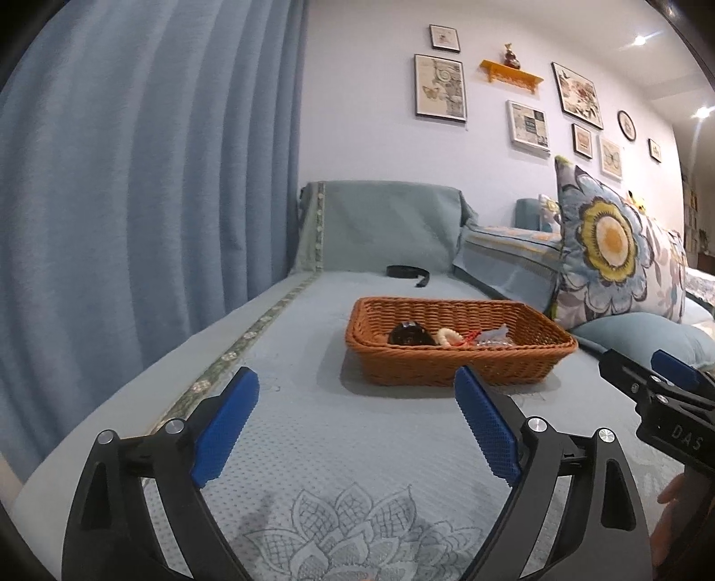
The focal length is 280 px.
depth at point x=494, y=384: 29 cm
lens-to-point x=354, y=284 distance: 91 cm
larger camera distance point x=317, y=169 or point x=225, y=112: Point x=317, y=169
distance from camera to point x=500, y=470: 6 cm
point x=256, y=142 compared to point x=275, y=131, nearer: Point x=256, y=142
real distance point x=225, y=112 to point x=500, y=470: 93 cm
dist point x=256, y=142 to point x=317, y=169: 60 cm
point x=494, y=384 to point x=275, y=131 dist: 124 cm
